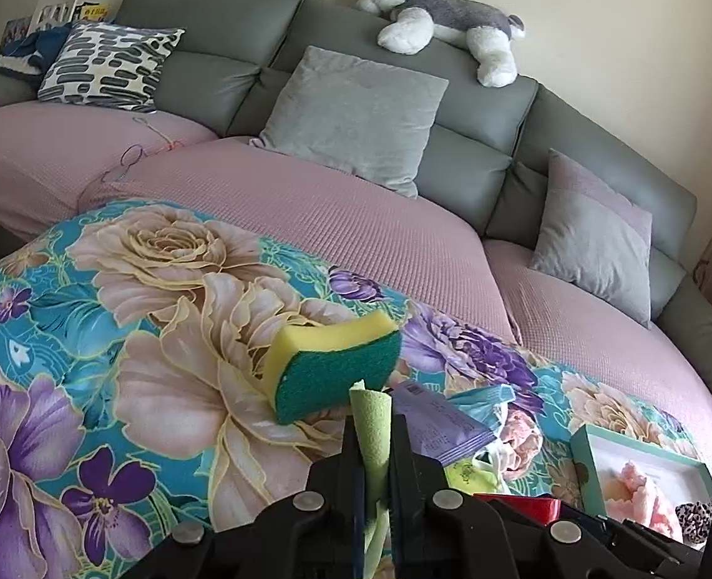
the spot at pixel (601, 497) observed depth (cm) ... 25.8
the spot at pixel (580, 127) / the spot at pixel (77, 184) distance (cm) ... 130.9
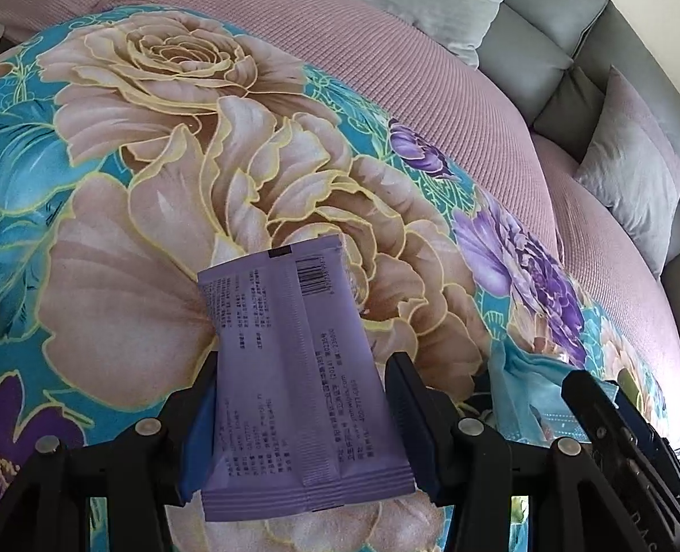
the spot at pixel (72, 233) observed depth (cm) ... 12.6
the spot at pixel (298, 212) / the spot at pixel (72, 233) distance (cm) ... 12.1
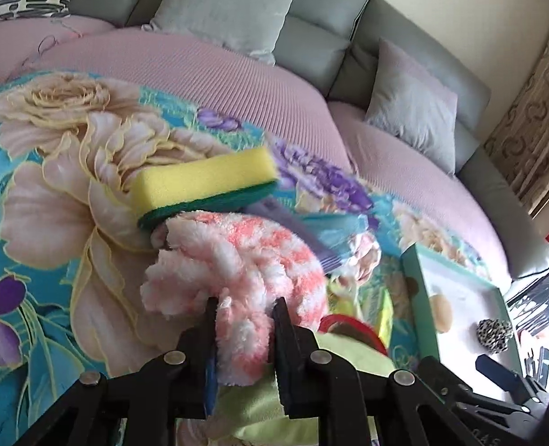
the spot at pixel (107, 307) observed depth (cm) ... 15.0
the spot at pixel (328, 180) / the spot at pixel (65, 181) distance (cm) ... 32.1
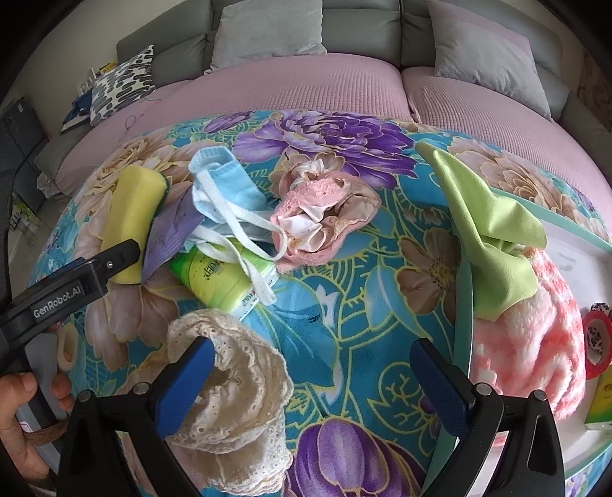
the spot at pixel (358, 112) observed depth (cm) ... 28.0
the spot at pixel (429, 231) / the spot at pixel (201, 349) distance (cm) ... 16.6
